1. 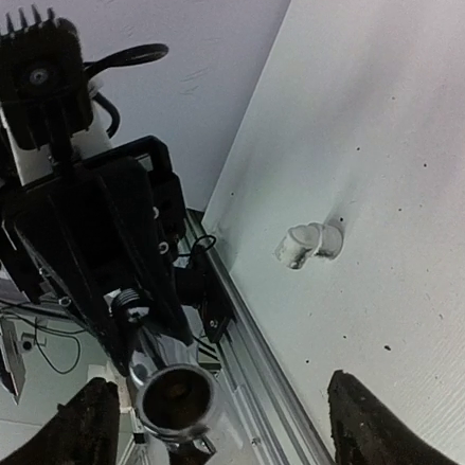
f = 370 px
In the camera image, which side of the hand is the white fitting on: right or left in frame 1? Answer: right
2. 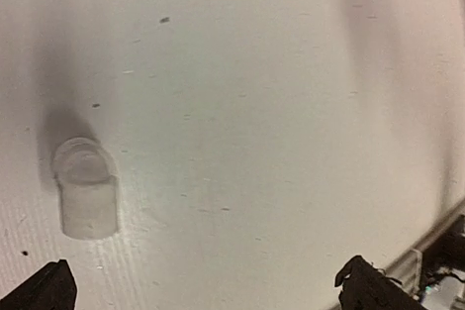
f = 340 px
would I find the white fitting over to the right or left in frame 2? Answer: left
